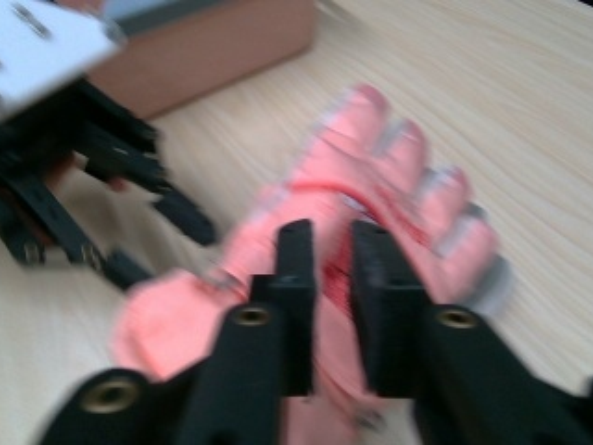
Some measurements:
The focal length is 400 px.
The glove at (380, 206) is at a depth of 154 mm.
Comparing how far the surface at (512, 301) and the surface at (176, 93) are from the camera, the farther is the surface at (176, 93).
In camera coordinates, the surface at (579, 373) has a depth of 209 mm.
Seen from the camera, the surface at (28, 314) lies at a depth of 247 mm.
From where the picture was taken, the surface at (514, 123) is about 313 mm away.
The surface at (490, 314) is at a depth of 226 mm.
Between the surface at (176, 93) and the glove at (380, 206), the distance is 239 mm.
